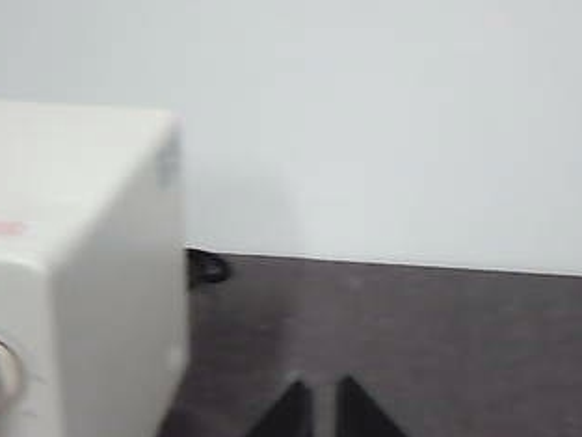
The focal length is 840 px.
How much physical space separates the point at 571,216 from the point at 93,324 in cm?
49.5

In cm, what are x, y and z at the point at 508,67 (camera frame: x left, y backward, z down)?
(-17.9, -68.3, -12.4)

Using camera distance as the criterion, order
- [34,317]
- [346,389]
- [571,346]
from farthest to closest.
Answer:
[571,346] > [34,317] > [346,389]

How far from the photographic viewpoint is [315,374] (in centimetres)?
60.5

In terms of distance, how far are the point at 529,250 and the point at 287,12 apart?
30.1 centimetres

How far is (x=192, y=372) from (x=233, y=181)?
0.673ft

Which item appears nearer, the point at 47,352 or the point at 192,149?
the point at 47,352

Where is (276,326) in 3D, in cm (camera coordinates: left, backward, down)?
(1.2, -66.4, 8.5)

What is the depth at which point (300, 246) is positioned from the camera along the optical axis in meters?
0.768

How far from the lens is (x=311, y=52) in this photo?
27.33 inches

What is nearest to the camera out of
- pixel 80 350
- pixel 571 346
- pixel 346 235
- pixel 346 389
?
pixel 346 389

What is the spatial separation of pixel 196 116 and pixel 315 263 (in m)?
0.172

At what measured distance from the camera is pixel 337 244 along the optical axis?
0.763 metres

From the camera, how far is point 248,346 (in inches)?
24.99

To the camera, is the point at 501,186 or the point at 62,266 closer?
the point at 62,266

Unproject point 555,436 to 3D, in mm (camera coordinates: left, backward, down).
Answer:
(-172, -545, 142)

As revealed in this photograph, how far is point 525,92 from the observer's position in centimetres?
69.0

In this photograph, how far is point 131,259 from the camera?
1.341ft

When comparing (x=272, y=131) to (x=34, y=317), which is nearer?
(x=34, y=317)

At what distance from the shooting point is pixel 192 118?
0.728 meters

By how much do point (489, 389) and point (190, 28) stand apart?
373 mm

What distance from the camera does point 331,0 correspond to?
0.676m

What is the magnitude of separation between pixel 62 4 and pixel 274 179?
22.9cm
